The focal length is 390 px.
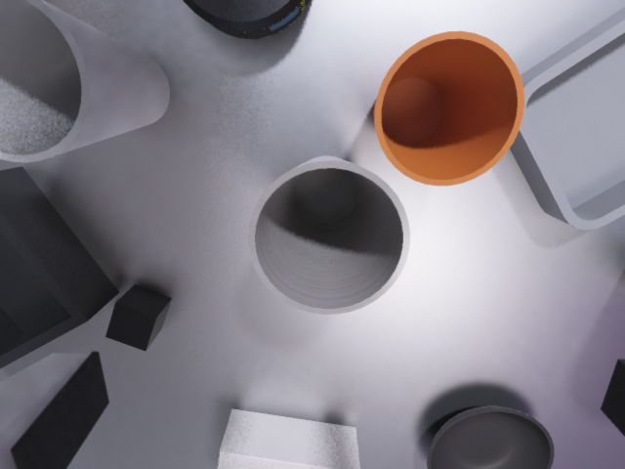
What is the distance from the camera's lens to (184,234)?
0.945ft

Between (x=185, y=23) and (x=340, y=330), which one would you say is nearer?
(x=185, y=23)

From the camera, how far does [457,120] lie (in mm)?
232

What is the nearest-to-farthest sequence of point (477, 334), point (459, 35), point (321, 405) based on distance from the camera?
point (459, 35), point (477, 334), point (321, 405)

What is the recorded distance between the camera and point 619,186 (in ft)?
0.862

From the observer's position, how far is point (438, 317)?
0.996 ft

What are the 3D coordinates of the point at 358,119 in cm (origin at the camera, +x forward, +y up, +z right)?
(26.1, 7.6, 3.1)

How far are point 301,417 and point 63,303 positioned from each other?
205 millimetres

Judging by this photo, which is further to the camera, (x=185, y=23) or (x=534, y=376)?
(x=534, y=376)

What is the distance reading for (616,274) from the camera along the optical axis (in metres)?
0.289

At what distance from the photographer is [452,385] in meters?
0.323

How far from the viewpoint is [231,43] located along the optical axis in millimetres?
248

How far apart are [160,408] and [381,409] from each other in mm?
188

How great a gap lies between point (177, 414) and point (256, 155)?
0.766 ft

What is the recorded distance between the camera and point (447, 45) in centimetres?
17.8

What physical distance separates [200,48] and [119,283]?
0.182m

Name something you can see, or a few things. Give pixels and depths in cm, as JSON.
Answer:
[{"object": "tray", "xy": [52, 265], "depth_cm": 25.8}, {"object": "bowl", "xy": [491, 442], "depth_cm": 33.4}, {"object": "cup", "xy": [329, 236], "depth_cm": 25.6}, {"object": "cube", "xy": [138, 317], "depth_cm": 27.6}]

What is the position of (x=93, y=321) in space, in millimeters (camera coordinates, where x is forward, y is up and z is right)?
(313, -69, -174)
